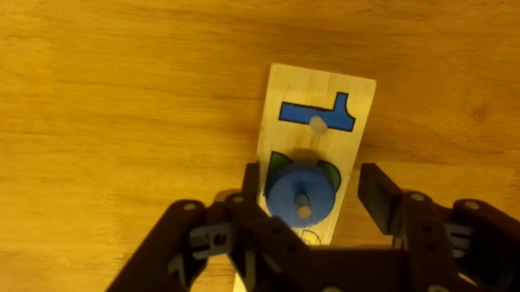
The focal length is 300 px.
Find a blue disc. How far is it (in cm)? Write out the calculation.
Location: (300, 179)
Opposite edges: (285, 167), (314, 224)
Apparent size = √((314 − 285)² + (224 − 167)²) = 64 px
Actual size ≈ 3.6 cm
Distance = focal length × actual size ÷ apparent size = 300 × 3.6 ÷ 64 = 16.9 cm
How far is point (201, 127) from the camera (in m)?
0.166
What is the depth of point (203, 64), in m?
0.154
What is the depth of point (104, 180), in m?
0.177
